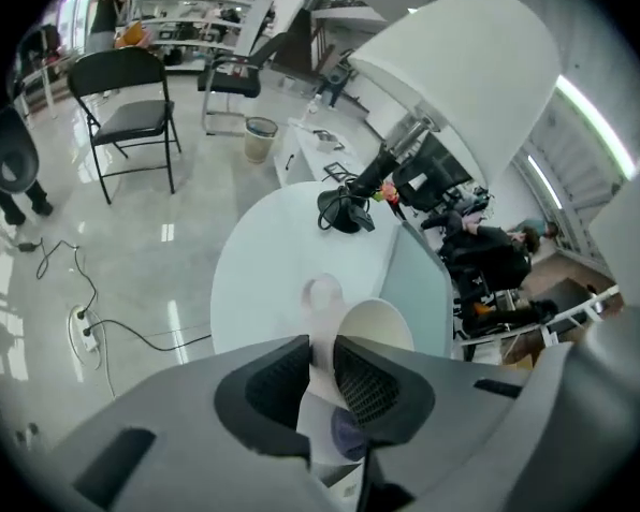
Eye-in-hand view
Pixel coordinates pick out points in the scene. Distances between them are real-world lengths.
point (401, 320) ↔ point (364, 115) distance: 5494 mm
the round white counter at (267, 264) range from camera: 185 mm
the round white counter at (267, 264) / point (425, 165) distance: 1558 mm
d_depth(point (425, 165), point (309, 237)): 904 mm
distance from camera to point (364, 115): 3669 mm
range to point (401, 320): 122 mm
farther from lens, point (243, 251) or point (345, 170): point (345, 170)
